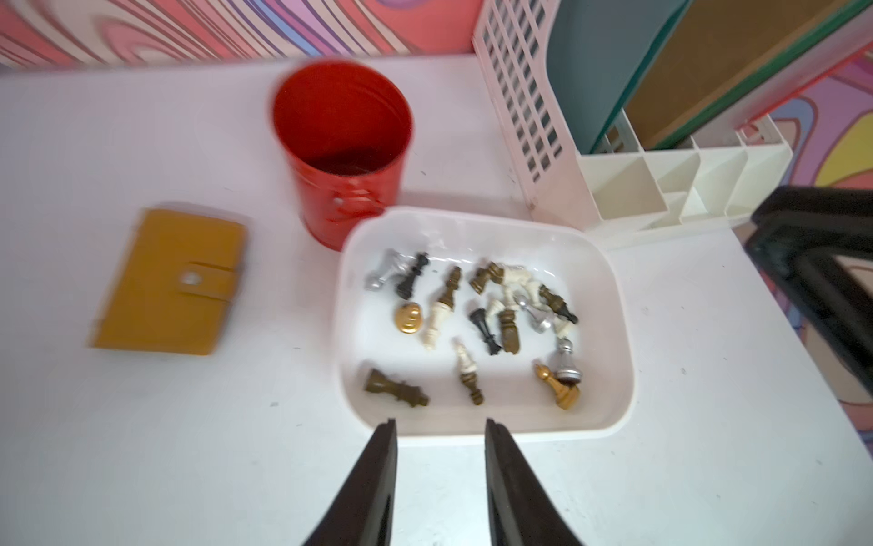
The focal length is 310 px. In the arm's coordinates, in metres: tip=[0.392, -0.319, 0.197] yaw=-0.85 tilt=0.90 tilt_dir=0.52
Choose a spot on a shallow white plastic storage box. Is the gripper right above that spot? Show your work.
Shallow white plastic storage box: pixel (597, 264)
Spot straight below the gripper: (386, 421)
Error right in the image: about 0.186 m
Error up in the image: about 0.128 m
Image right, in the arm's axes = (cos(yaw), sin(yaw)) = (cos(-0.85), sin(-0.85)) = (0.660, -0.751)
Image up, in the arm's axes = (-sin(yaw), cos(yaw)) = (0.751, 0.660)
Move = error right * image right + error up * image up = 0.186 * (0.660, -0.751) + 0.128 * (0.751, 0.660) = (0.219, -0.055) m
Goal = tip + move = (0.392, -0.319) + (0.219, -0.055) = (0.611, -0.374) m
Length of the move = sqrt(0.219^2 + (-0.055)^2) = 0.226 m
Lined up (within 0.02 m)? 0.226 >= 0.02, so no
